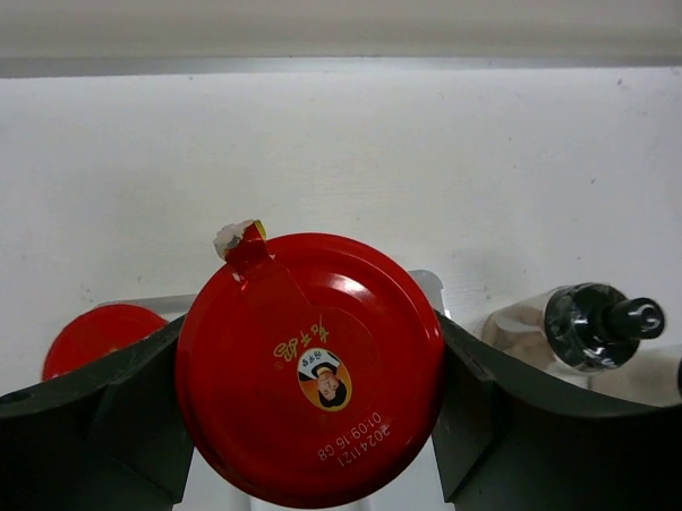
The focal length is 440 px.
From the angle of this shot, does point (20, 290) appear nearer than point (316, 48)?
Yes

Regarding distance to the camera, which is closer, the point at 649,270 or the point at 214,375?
the point at 214,375

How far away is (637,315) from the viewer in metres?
0.261

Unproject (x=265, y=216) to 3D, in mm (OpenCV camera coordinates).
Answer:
(-67, -34, 391)

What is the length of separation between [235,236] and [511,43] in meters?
0.489

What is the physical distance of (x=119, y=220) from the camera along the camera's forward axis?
368mm

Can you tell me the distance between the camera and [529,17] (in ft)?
1.484

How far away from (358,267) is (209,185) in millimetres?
314

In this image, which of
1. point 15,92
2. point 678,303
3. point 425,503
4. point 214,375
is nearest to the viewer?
point 214,375

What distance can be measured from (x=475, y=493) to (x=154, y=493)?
0.070 m

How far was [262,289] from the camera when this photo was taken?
0.346 ft

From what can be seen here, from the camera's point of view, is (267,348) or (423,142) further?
(423,142)

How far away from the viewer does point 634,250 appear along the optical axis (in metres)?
0.444

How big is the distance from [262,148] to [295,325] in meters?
0.333

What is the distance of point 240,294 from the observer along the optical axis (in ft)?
0.345

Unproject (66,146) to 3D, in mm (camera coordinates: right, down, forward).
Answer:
(-241, -95, 381)

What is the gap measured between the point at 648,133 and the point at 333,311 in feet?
1.767

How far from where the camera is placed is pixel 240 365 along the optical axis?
0.102 meters

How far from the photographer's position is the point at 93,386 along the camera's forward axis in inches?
3.09

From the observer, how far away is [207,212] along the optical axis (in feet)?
1.257

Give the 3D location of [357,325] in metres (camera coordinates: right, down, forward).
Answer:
(0.004, 0.017, 0.105)

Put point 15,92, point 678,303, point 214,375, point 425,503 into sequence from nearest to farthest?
point 214,375
point 425,503
point 15,92
point 678,303

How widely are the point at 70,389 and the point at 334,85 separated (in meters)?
0.419
